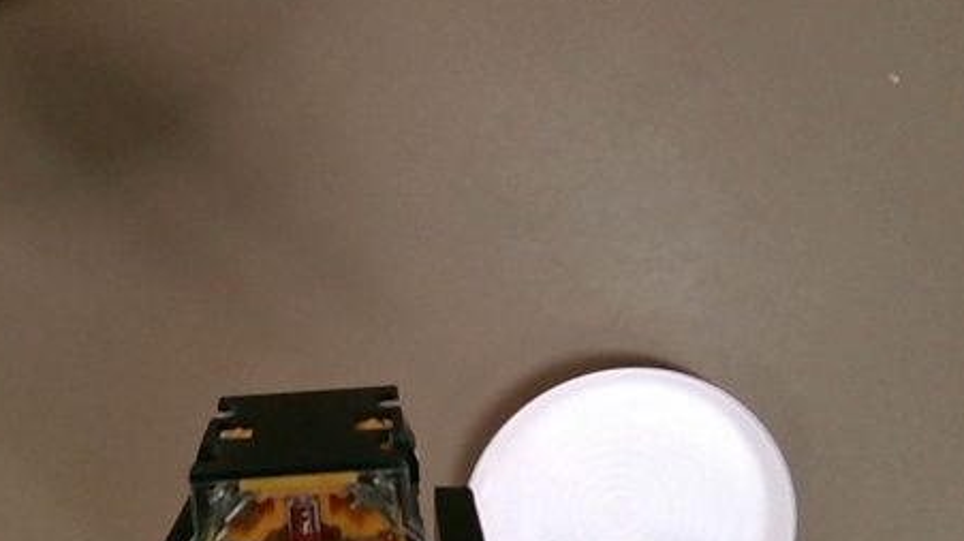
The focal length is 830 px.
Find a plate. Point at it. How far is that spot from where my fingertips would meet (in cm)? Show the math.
Where the fingertips would meet: at (330, 529), depth ~ 16.4 cm
Plate: at (633, 482), depth ~ 47.3 cm
Forward = object depth - fingertip depth = 47.3 - 16.4 = 30.9 cm
Right of the fingertips ~ 15.3 cm
Down from the fingertips ~ 8.6 cm
Total distance = sqrt(forward**2 + right**2 + down**2) = sqrt(30.9**2 + 15.3**2 + 8.6**2) = 35.5 cm
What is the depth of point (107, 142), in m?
0.46
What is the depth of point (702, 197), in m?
0.46
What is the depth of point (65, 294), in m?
0.47
